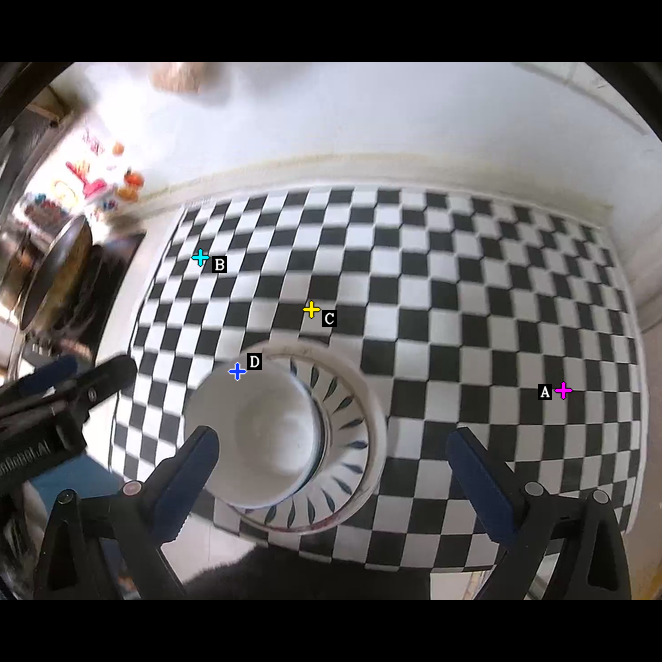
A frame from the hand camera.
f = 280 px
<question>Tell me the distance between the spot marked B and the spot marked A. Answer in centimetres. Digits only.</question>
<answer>57.1</answer>
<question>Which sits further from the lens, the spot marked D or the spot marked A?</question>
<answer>spot marked A</answer>
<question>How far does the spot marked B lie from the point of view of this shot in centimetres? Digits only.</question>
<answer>42.2</answer>
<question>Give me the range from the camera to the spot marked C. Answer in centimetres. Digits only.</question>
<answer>34.5</answer>
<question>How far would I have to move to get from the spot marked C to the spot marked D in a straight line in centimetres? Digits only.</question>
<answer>16.0</answer>
